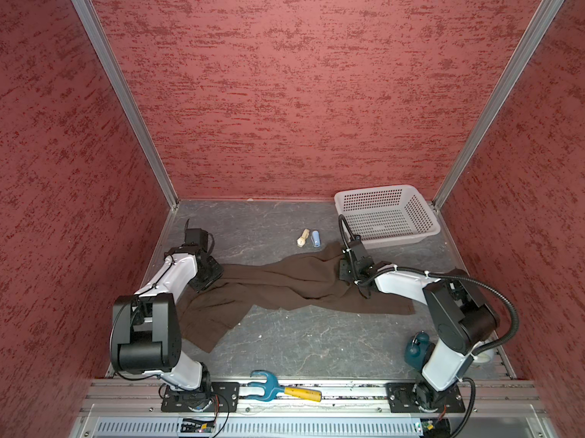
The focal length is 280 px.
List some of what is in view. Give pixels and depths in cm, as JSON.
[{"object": "brown trousers", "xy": [311, 278], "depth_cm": 96.4}, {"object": "blue yellow garden fork", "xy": [271, 383], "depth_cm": 77.0}, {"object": "white slotted cable duct", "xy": [320, 428], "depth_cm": 71.5}, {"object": "teal small bottle", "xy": [415, 352], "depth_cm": 76.1}, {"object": "white plastic basket", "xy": [383, 216], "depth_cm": 117.9}]
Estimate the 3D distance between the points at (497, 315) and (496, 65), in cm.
77.7
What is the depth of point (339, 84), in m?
0.87
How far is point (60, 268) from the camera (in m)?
0.67
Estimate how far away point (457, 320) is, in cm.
48.4
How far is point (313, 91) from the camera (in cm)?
88.7
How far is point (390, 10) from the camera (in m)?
0.73
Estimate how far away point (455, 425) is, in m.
0.72
